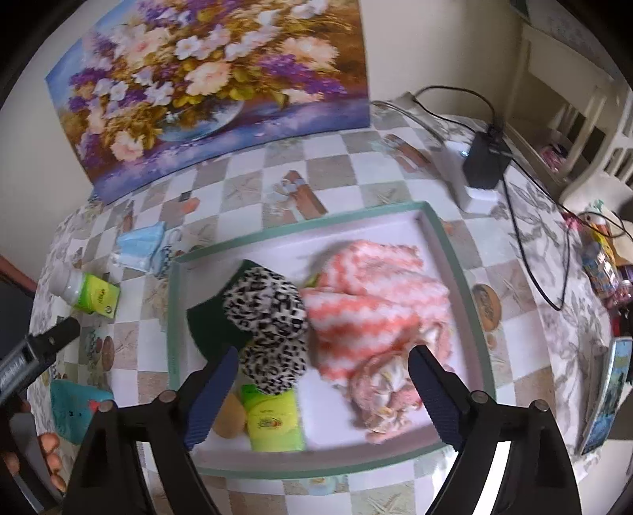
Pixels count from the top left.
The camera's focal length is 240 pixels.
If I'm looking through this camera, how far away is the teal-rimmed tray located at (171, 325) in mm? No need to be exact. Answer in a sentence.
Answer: The camera is 220 millimetres from the teal-rimmed tray located at (171, 325).
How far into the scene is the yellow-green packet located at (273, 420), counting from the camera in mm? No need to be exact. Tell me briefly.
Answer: 175 millimetres or so.
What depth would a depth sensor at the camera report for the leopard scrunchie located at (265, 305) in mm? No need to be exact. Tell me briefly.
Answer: Estimated at 179 millimetres.
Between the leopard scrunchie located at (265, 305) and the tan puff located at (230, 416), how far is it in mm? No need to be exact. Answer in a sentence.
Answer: That's roughly 109 millimetres.
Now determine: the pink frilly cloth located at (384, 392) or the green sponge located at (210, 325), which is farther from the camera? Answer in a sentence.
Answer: The green sponge is deeper.
